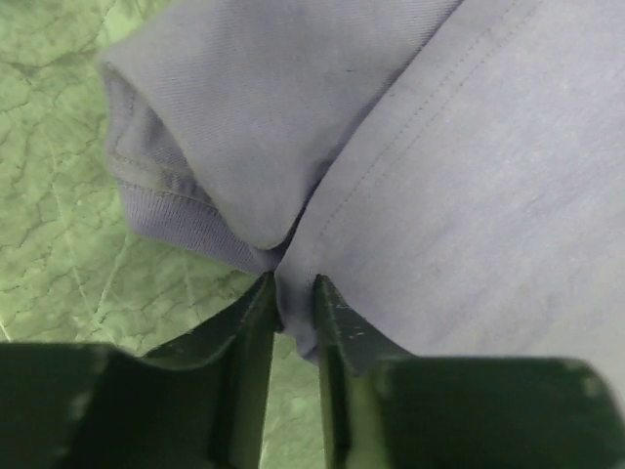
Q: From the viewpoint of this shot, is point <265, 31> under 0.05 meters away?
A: No
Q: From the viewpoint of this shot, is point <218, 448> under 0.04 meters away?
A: No
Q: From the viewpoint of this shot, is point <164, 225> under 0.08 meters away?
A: No
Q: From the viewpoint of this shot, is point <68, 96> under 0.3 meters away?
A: Yes
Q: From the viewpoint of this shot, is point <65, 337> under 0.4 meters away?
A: Yes
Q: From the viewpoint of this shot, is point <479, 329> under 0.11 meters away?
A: No
